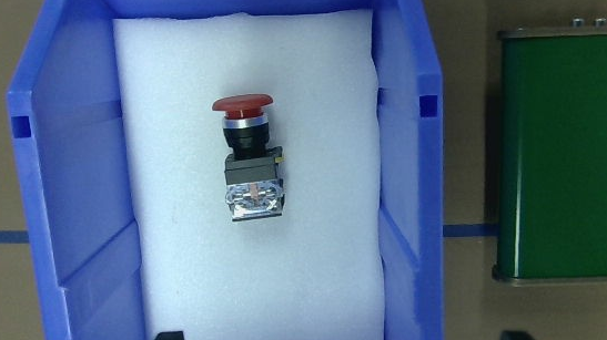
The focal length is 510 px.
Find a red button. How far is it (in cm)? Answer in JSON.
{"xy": [245, 105], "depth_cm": 31.0}
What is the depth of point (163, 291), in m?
0.367
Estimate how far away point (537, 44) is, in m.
0.303
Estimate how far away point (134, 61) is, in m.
0.339
